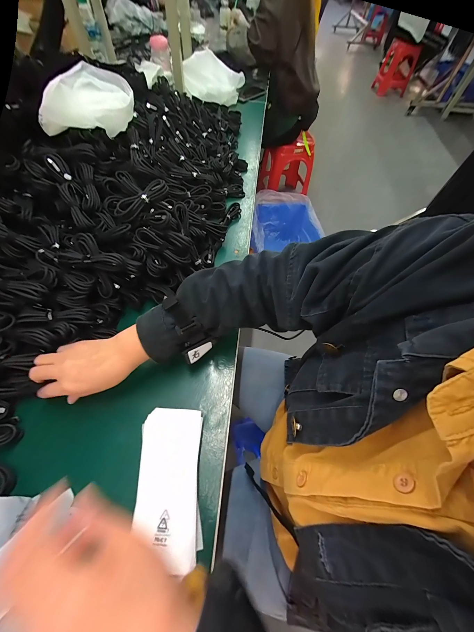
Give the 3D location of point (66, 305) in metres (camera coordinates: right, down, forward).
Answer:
(-0.289, -0.019, 0.393)

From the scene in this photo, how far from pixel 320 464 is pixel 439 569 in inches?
3.38

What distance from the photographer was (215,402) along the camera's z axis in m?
0.38

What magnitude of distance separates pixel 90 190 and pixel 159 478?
512mm

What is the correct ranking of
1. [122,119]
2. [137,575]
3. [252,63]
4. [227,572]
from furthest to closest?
[252,63] > [122,119] > [227,572] > [137,575]

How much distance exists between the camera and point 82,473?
38.3 centimetres

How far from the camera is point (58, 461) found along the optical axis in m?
0.37

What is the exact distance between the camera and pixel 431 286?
177 mm

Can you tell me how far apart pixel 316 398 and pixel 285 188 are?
80.98 inches

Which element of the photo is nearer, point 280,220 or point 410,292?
point 410,292

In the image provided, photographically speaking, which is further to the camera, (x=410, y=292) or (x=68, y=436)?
(x=68, y=436)

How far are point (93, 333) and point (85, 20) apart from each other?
1.10 m

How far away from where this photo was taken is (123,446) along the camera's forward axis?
442mm

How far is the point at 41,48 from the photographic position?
886 millimetres

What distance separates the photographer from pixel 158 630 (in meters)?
0.16

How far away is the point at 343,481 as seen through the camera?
0.18 m

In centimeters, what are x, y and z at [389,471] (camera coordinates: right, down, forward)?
(10.8, 10.9, 16.3)

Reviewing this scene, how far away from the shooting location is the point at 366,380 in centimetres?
19.9

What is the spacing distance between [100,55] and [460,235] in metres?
1.31

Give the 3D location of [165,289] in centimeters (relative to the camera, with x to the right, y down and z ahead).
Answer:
(-13.8, -5.0, 44.5)

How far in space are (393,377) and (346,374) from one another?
0.211ft

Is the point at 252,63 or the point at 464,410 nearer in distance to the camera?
the point at 464,410

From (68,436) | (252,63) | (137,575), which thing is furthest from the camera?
(252,63)
